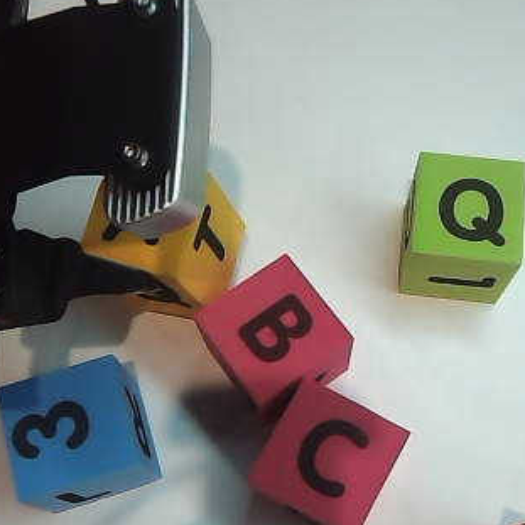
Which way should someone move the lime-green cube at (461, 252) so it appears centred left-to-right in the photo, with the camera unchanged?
Left.

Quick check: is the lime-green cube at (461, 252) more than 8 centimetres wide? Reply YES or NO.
NO.

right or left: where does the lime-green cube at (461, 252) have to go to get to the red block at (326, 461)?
Left.

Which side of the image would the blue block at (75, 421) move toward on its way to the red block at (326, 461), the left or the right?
Right.

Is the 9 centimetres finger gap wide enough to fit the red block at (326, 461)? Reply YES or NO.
YES.

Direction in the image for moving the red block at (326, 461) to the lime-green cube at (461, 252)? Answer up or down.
Up.

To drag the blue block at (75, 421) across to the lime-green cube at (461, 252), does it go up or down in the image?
Up.

